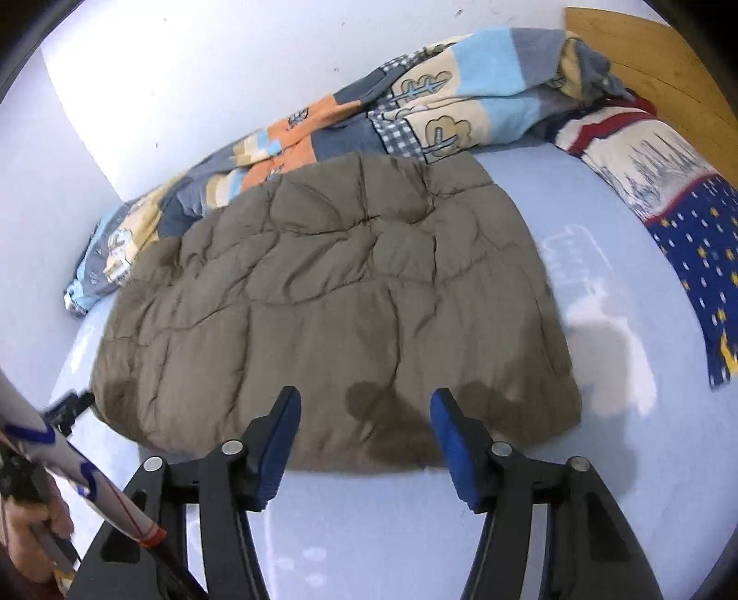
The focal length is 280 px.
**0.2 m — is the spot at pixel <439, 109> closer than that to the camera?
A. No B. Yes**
A

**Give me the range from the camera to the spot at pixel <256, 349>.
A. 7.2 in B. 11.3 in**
A

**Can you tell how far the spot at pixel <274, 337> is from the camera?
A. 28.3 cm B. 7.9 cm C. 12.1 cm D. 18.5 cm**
D

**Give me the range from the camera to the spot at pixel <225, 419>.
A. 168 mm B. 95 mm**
A

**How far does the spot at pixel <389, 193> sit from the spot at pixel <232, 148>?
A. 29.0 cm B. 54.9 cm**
B

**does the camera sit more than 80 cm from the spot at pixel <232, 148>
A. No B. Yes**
A

